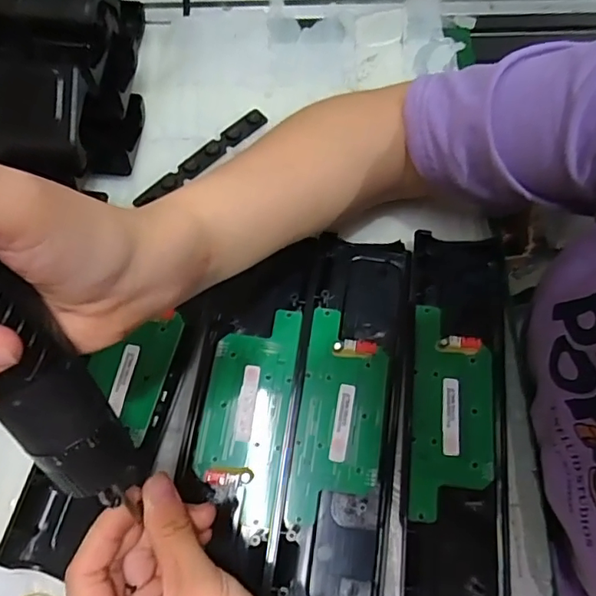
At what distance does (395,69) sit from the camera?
44.5 cm

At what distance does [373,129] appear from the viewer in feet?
1.048

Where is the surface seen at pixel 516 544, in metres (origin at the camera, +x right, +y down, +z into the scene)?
(0.137, 0.155, 0.327)

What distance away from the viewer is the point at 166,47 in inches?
18.20

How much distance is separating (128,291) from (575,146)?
0.740 ft

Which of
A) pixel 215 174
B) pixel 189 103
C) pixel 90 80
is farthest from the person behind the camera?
pixel 189 103

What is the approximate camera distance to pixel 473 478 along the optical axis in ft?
1.071

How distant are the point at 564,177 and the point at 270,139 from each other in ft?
0.535

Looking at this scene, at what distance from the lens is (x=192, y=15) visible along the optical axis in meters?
0.468

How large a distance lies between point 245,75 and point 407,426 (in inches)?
12.46

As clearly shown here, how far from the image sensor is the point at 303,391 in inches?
13.82

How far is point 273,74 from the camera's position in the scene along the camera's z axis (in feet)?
1.473

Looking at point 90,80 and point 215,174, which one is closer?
point 215,174

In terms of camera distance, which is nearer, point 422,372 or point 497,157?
point 497,157

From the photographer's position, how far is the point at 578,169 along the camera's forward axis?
0.267m

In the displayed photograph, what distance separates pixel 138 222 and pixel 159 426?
0.627 ft

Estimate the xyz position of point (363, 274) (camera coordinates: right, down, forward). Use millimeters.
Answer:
(47, -17, 379)

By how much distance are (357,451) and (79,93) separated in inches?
11.96

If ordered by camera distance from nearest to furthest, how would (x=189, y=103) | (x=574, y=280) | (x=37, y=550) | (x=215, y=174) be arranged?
(x=215, y=174), (x=574, y=280), (x=37, y=550), (x=189, y=103)

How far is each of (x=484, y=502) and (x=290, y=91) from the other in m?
0.345

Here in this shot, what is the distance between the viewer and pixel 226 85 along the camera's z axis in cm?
44.7

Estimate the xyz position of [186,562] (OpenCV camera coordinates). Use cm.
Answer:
(-5.2, 12.3, 24.9)
